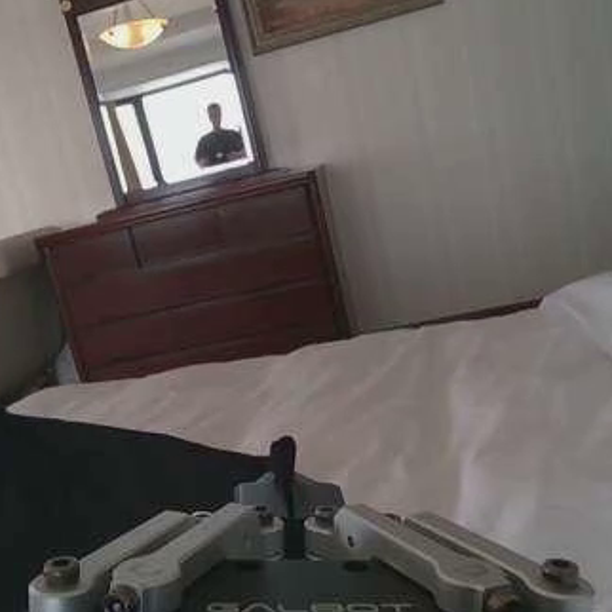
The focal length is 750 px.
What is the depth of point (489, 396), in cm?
94.7
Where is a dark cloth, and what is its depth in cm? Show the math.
Position in the image: (221, 147)
Endpoints: (196, 147), (244, 147)
Size in the image = 244 - 196 = 48 px
Physical size ≈ 20.8 cm
Distance = focal length × physical size / size in the image = 750 × 20.8 / 48 = 325.0 cm
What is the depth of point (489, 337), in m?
1.224
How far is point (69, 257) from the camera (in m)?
2.999
